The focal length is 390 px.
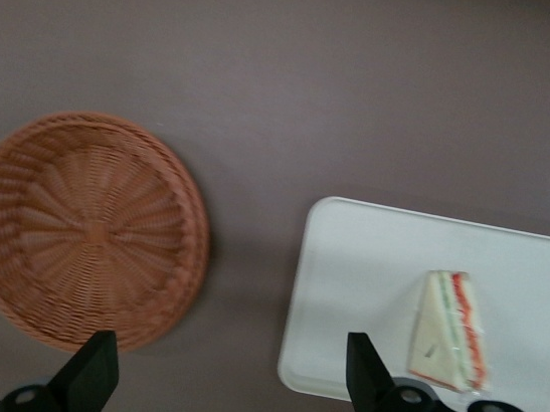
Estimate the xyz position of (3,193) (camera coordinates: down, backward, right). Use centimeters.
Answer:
(-1.6, -47.1, -33.7)

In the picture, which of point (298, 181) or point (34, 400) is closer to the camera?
point (34, 400)

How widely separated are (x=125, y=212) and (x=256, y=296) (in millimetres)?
202

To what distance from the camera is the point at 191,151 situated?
0.498 meters

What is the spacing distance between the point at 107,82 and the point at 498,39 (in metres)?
0.490

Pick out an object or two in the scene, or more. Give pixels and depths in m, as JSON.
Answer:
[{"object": "tray", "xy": [351, 286], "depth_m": 0.511}]

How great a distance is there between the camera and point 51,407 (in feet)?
0.322

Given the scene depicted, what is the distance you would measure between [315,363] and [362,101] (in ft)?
1.137

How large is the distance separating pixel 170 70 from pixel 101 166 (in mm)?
149

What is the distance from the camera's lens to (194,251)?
1.498ft

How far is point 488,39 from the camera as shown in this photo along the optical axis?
1.597ft

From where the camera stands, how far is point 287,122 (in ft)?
1.625

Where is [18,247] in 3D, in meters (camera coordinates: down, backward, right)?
(0.054, -0.495, -0.334)

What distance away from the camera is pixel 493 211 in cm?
50.4

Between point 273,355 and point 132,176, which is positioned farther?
point 273,355

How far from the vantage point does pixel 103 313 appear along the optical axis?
0.502 m

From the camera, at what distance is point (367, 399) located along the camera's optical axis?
0.117m
